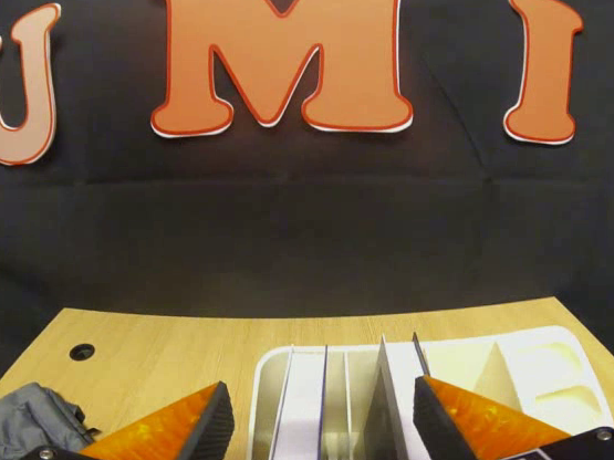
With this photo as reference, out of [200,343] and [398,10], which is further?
[200,343]

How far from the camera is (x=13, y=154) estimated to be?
454 mm

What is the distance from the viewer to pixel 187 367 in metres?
0.504

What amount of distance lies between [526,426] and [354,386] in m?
0.265

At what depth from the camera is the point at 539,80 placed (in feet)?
1.295

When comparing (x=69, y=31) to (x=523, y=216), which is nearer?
(x=69, y=31)

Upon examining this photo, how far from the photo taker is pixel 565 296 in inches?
24.07

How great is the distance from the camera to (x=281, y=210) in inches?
20.64

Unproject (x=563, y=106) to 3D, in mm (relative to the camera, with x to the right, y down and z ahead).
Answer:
(398, -221, 412)

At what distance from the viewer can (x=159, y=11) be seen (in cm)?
36.3

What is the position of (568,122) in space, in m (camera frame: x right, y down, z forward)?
(0.412, -0.197, 0.423)

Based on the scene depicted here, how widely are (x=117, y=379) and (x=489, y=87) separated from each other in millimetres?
749

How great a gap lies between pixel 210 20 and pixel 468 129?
1.274ft

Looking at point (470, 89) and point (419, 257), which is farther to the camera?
point (419, 257)

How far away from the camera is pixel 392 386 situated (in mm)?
223

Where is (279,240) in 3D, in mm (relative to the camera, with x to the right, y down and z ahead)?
(-43, 19, 553)

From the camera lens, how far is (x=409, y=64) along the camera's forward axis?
0.402 m

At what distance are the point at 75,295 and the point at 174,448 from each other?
2.291ft

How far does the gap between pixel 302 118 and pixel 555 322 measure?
2.038 ft

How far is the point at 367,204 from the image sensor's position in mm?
514

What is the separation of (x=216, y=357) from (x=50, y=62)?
1.994 ft
